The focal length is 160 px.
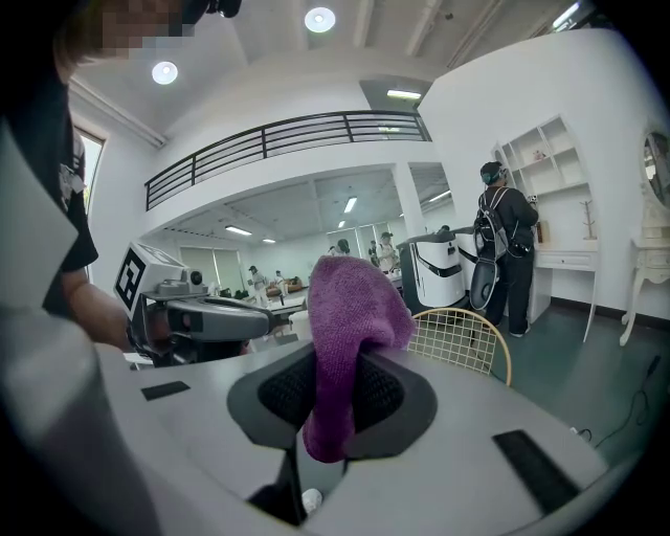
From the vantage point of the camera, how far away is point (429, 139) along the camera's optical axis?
2.384m

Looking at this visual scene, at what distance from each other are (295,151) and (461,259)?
294.7 centimetres

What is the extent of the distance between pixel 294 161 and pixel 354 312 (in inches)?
110.92

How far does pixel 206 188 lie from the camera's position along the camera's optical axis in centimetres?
221.3

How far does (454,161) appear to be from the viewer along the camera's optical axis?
2027mm

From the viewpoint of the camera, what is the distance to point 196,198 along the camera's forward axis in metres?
2.218

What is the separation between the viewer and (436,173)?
128.59 inches

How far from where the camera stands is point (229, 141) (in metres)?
2.333

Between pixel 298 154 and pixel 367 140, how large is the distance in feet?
4.208

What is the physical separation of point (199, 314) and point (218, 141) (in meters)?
4.039

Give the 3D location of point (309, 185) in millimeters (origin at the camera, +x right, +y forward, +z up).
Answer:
(-551, 2975, 1560)

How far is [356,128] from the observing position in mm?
2436

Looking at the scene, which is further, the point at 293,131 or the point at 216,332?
the point at 293,131

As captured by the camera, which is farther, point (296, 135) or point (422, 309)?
point (296, 135)

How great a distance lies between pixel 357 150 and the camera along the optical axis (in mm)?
2277

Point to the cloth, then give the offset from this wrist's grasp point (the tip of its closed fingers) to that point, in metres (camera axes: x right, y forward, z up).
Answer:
[351, 335], offset (0.015, -0.023, 0.013)

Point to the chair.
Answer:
[460, 341]

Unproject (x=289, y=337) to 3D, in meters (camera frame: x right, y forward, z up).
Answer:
(-0.737, 2.289, -1.149)

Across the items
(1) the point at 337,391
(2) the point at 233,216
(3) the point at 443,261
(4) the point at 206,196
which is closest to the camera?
(1) the point at 337,391
